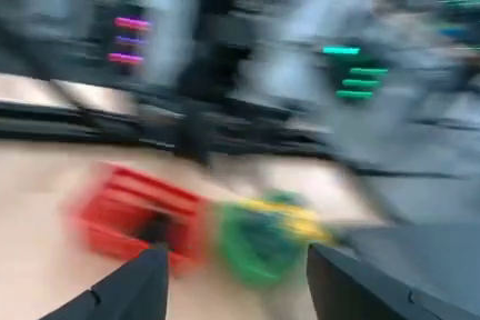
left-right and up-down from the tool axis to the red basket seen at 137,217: 11cm left / 14cm down
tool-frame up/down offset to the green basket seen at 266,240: 15cm down
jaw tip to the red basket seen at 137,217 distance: 40cm
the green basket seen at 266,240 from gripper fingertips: 35cm
